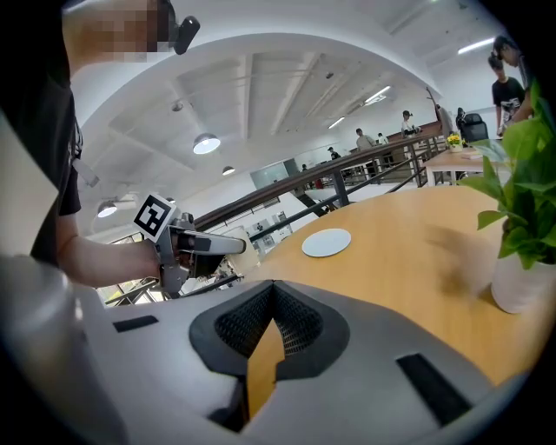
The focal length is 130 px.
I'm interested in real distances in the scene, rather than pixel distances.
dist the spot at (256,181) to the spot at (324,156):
3.77m
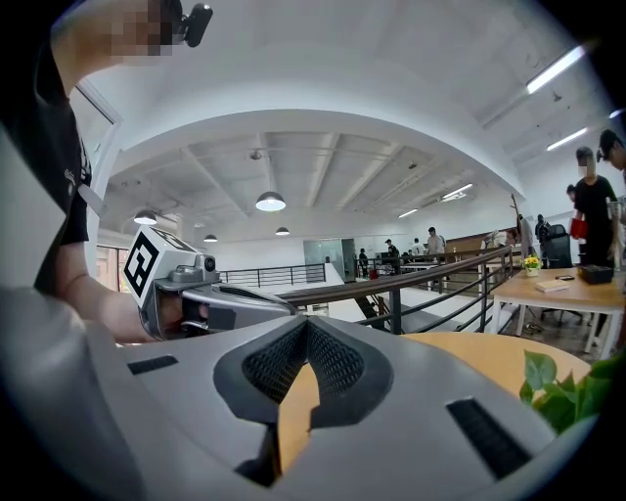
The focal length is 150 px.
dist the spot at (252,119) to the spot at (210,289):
1.22m
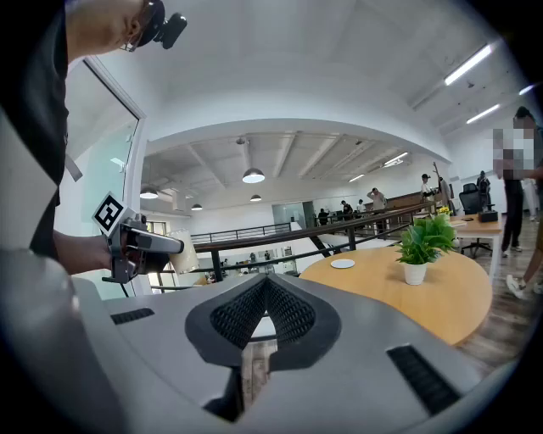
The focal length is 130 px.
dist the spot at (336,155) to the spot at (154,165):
7.10m
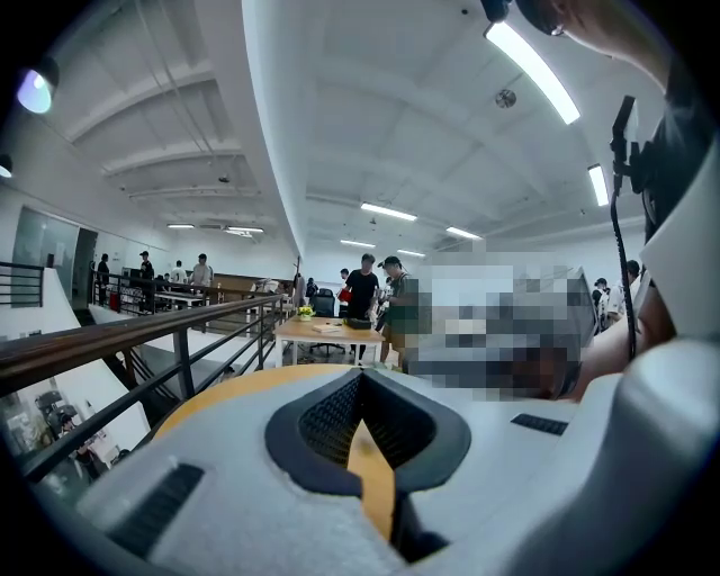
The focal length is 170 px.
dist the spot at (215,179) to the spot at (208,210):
2.01m
